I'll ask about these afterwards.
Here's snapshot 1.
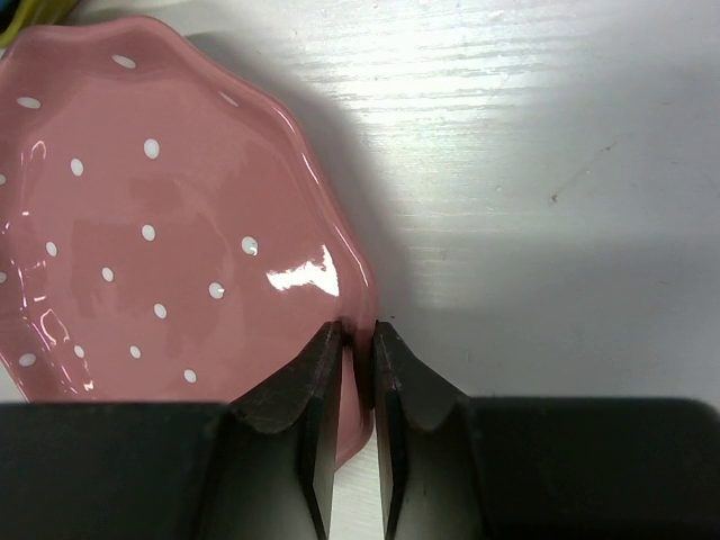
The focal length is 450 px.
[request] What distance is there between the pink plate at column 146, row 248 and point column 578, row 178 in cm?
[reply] 14.8 cm
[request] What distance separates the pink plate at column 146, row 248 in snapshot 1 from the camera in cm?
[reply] 16.7 cm
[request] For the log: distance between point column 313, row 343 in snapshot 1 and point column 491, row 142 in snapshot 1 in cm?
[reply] 7.2 cm
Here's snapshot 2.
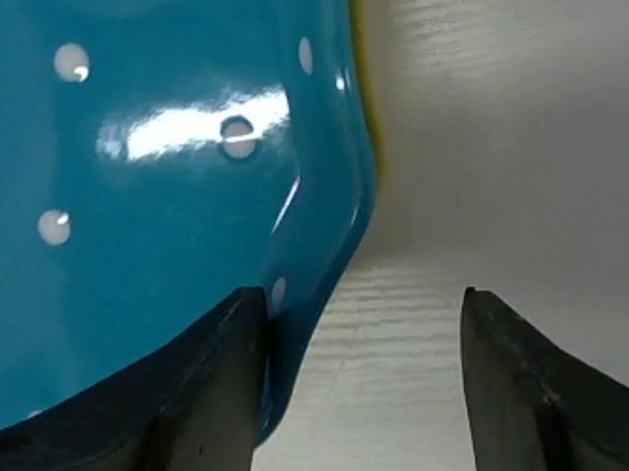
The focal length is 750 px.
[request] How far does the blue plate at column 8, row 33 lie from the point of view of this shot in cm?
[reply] 15.4 cm
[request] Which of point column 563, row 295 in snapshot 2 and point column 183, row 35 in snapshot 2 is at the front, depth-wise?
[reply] Point column 183, row 35 in snapshot 2
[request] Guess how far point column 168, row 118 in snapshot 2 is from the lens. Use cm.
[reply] 15.2 cm
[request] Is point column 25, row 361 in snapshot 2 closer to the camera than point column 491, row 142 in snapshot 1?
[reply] No
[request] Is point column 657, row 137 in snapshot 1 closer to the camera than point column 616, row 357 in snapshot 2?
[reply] Yes
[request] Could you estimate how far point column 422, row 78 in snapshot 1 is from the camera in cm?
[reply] 11.9 cm
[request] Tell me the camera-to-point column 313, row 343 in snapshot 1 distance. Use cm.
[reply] 11.8 cm
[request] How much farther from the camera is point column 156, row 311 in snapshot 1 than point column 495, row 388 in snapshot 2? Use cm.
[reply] 6.5 cm
